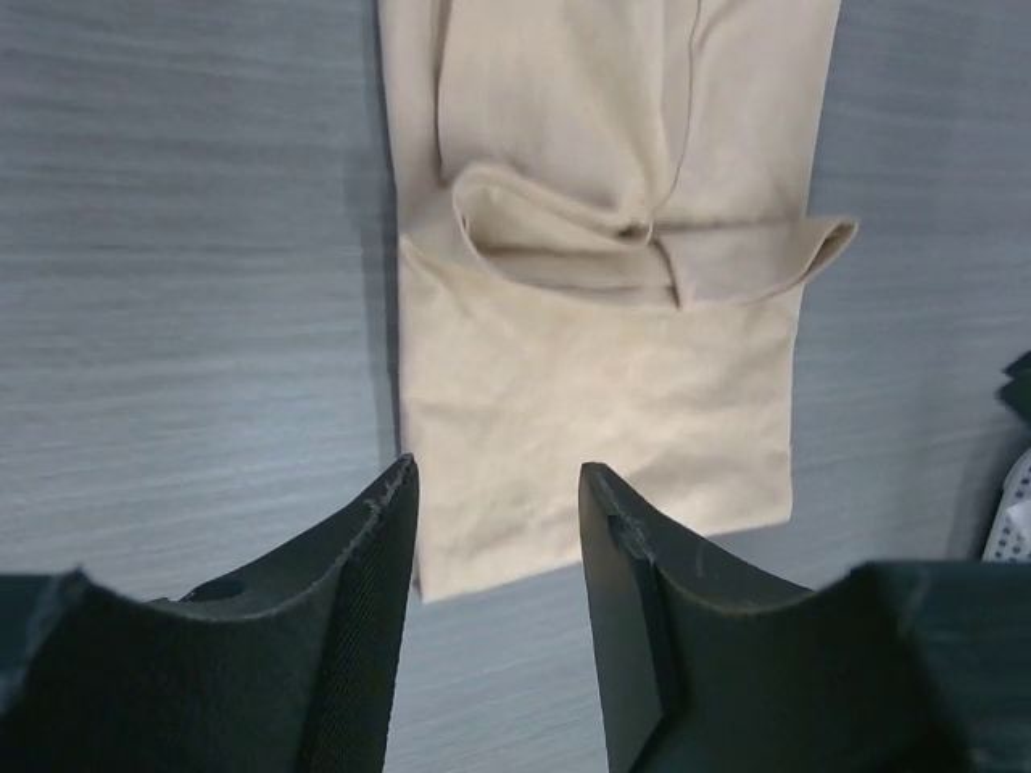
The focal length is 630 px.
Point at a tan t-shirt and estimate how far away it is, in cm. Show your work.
Location: (614, 248)
Opposite edges: (400, 300), (807, 279)
Size in the image = sqrt((807 - 400)**2 + (300 - 279)**2) = 408 px
Real size ~ 19.6 cm
Distance from the camera = focal length * real size / size in the image = 630 * 19.6 / 408 = 30.3 cm
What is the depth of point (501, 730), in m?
0.382
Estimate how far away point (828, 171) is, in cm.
35.0
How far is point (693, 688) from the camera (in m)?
0.061
